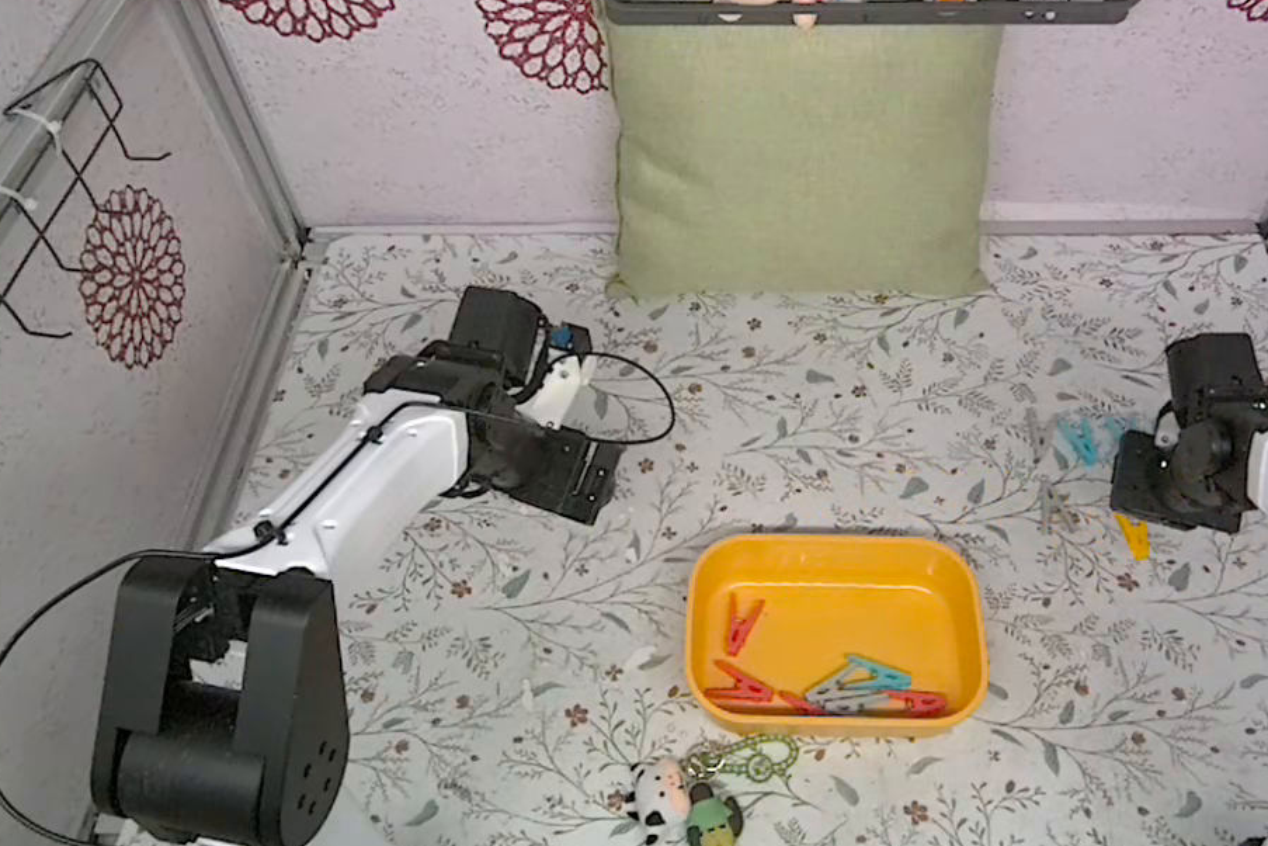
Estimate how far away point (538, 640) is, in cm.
92.2
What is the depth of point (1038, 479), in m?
1.029
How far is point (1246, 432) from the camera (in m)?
0.675
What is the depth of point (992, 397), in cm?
109.7
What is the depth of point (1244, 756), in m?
0.859
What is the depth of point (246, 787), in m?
0.457
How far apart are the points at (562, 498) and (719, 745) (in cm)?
24.6
